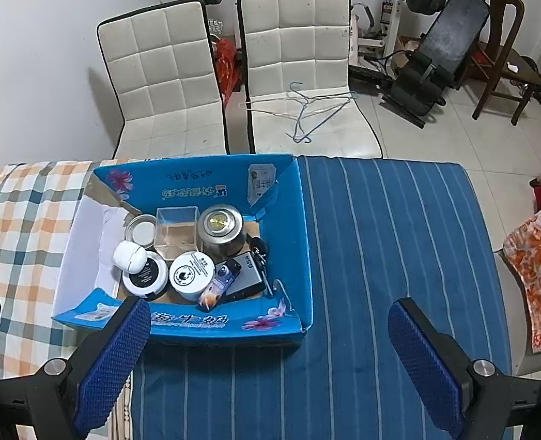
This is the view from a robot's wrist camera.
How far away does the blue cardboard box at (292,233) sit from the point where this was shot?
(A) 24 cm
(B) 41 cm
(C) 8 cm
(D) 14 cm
B
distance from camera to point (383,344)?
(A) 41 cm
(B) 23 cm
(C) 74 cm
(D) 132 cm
A
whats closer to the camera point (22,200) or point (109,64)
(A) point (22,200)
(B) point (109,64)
A
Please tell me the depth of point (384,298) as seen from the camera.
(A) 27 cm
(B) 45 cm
B
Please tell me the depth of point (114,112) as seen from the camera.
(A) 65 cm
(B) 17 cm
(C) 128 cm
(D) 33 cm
C
